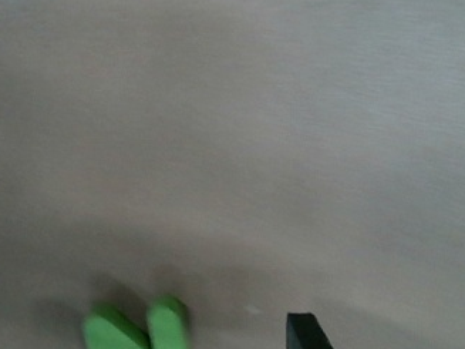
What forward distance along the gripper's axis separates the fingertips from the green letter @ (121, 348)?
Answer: 0.6 cm more.
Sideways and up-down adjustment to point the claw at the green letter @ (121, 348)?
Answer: Correction is 0.3 cm left and 1.0 cm down.
